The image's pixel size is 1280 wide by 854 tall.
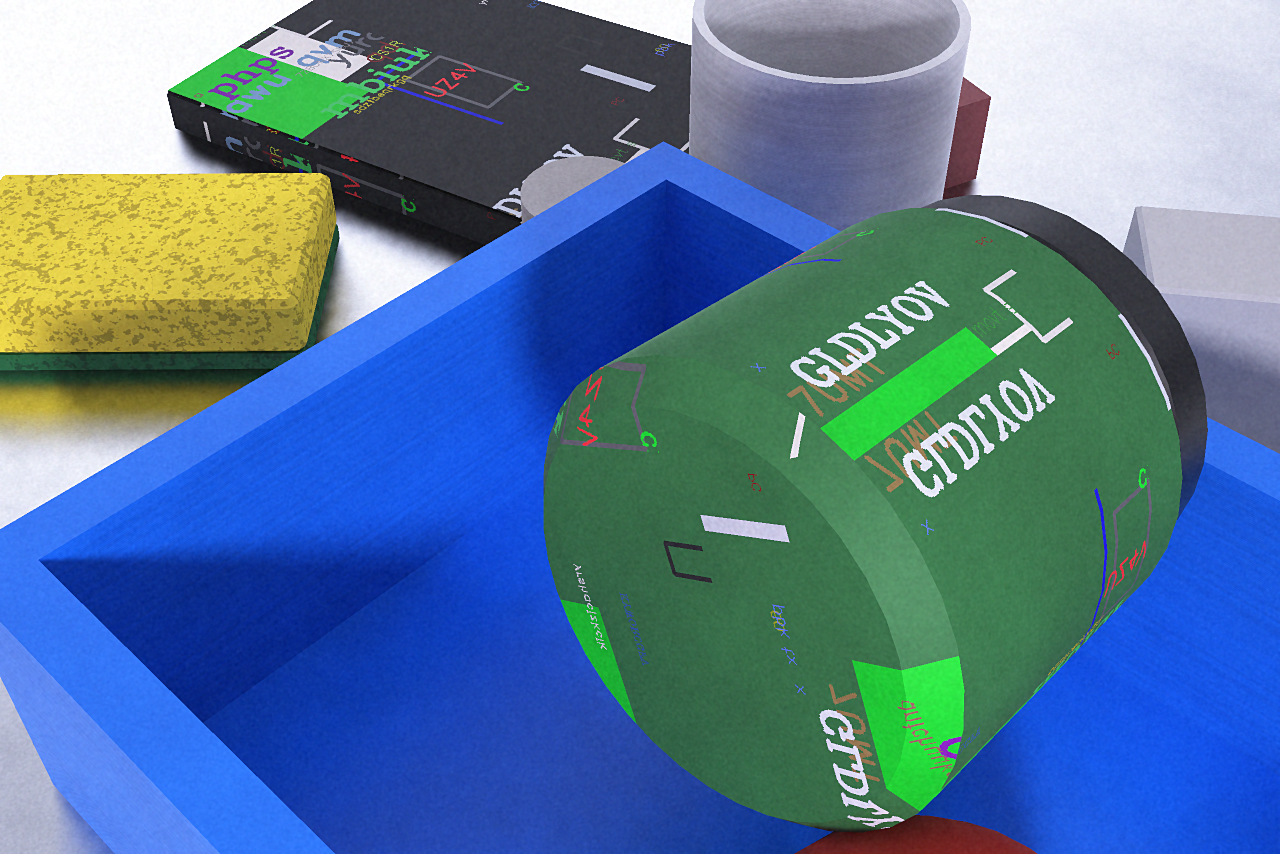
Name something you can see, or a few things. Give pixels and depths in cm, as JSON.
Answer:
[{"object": "book", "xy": [440, 100], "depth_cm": 51.0}]

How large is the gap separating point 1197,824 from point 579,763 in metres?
0.14

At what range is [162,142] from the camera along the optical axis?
20.42 inches

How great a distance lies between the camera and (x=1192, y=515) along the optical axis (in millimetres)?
304

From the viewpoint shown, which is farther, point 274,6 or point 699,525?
point 274,6

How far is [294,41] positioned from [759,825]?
356 millimetres

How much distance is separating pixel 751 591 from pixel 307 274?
241mm

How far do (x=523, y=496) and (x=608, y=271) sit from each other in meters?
0.07

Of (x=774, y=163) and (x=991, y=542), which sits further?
(x=774, y=163)

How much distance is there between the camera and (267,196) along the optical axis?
45.0 cm

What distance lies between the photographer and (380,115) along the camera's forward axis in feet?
1.65

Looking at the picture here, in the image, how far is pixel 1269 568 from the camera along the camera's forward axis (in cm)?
29.7

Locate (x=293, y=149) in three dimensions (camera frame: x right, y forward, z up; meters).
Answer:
(-0.118, 0.497, 0.094)

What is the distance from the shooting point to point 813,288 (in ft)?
0.79

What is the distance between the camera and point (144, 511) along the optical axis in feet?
0.95

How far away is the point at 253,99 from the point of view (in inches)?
20.12

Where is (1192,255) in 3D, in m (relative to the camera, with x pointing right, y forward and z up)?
(0.141, 0.374, 0.044)

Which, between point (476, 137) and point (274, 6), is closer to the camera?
point (476, 137)
